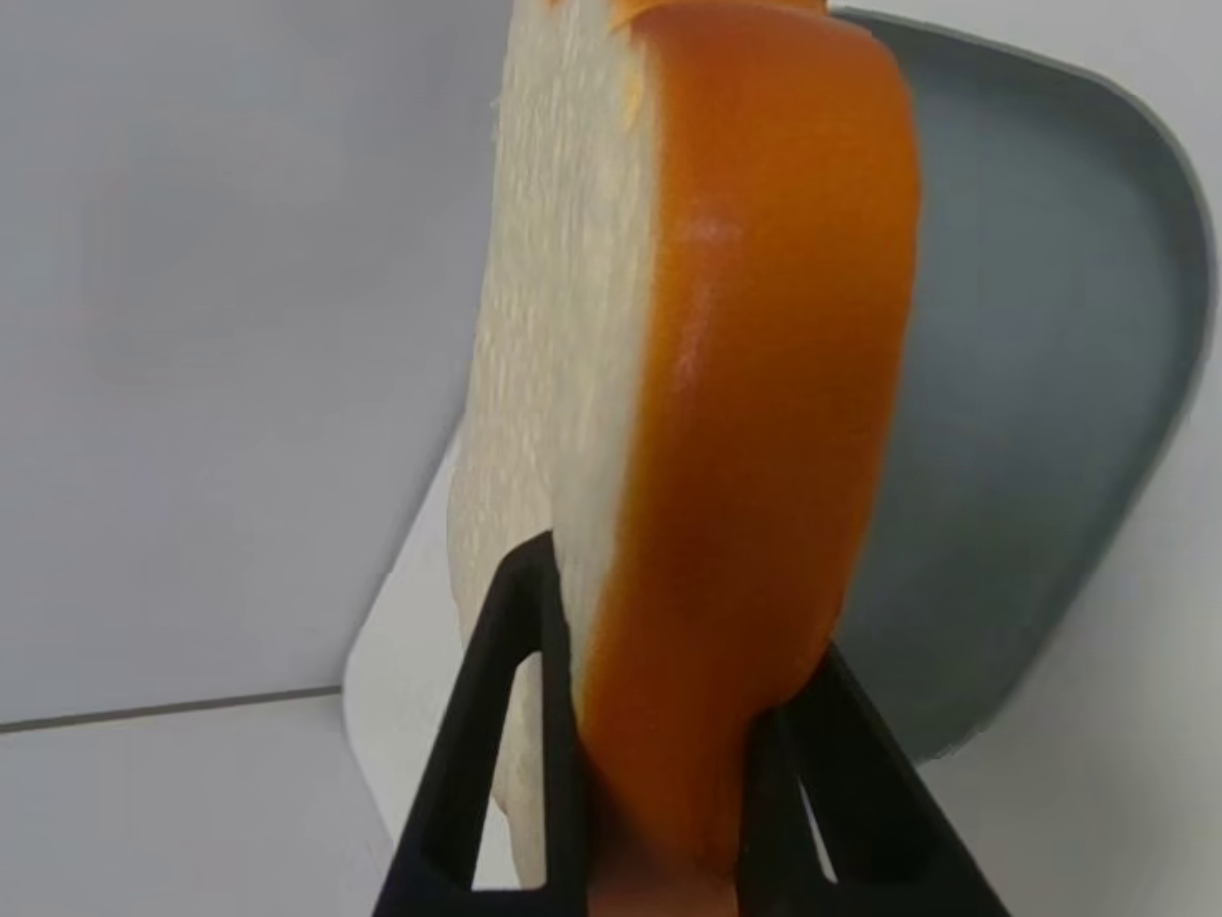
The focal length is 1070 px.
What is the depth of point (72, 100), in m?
0.251
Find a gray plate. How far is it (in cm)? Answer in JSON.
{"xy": [1058, 331], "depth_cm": 19.8}
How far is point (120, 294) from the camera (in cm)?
29.2
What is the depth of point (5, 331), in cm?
28.6
